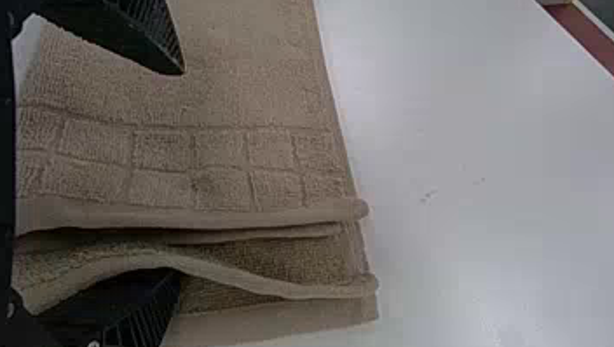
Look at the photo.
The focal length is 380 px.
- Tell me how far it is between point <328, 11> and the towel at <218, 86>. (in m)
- They're about 0.146 meters apart.
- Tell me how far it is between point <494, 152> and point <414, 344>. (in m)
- They're about 0.168 meters apart.
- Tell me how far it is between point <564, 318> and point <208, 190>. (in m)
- They're about 0.229 meters apart.
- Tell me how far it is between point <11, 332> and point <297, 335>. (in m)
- They're about 0.118 meters apart.
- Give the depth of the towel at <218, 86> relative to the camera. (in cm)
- Its depth is about 25.2 centimeters.
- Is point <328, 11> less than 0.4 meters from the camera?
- yes
